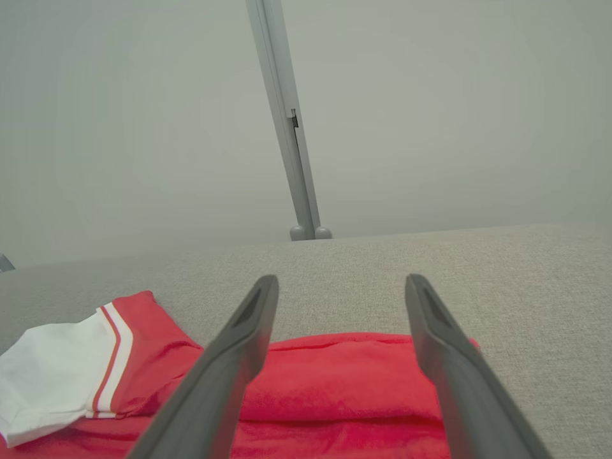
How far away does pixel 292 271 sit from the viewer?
0.378 m

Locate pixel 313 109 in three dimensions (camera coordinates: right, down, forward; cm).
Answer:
(1.5, -23.6, 64.5)

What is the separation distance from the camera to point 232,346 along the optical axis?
77mm

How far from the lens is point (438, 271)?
1.087 feet

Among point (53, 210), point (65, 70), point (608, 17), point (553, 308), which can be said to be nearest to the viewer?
point (553, 308)

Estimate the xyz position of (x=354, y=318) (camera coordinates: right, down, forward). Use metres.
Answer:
(0.045, 0.083, 0.284)

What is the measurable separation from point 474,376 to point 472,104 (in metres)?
0.635

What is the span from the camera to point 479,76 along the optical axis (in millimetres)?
551

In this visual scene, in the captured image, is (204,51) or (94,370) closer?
(94,370)

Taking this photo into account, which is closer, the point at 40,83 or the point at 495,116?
the point at 495,116

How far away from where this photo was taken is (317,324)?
0.286m

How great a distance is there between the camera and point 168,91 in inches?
27.60

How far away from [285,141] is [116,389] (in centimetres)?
56.8

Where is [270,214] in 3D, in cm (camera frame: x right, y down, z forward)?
(-8.7, -3.6, 79.3)

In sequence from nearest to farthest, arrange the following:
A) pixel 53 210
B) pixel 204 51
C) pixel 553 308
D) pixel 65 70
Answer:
pixel 553 308 < pixel 204 51 < pixel 65 70 < pixel 53 210

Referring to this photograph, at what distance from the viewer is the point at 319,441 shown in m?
0.167

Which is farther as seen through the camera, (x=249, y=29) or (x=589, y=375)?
(x=249, y=29)

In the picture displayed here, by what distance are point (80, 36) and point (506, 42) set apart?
809 mm

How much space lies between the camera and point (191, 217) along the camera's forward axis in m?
0.844

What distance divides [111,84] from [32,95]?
0.696ft

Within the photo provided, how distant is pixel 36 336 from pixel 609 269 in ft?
1.842

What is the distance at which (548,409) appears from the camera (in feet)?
0.596

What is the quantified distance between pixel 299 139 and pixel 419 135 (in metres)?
0.245
